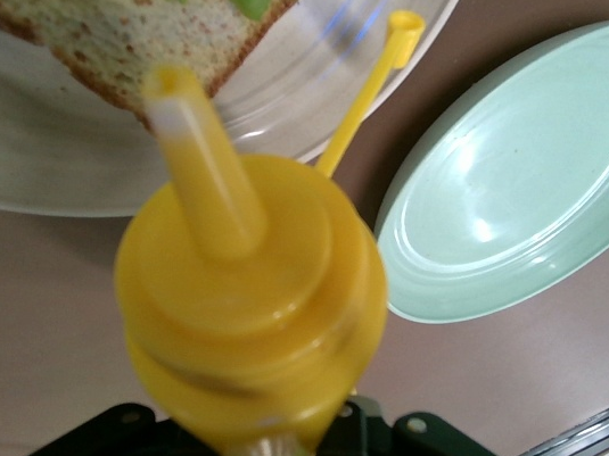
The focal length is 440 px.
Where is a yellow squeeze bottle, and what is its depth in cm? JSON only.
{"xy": [250, 287], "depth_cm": 9.5}
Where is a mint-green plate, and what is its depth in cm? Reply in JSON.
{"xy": [559, 150], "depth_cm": 24.3}
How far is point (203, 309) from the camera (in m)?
0.093
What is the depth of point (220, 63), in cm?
13.0
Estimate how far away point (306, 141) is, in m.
0.157
